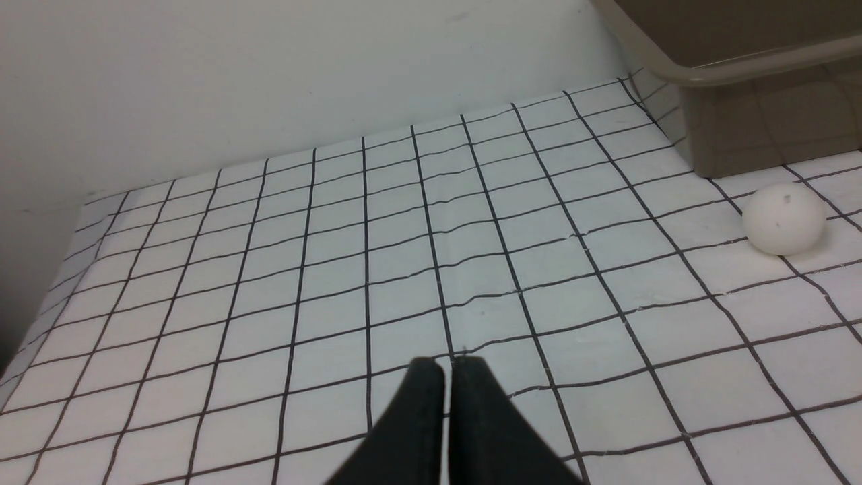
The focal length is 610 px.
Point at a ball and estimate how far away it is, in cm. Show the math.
Location: (785, 209)
Opposite edges: (784, 183), (784, 254)
Size in the image = 254 − 183 = 71 px
Actual size ≈ 4.0 cm
Depth = focal length × actual size / size in the image = 610 × 4.0 / 71 = 34.4 cm
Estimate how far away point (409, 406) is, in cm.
9.3
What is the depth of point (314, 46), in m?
0.546
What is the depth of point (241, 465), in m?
0.316
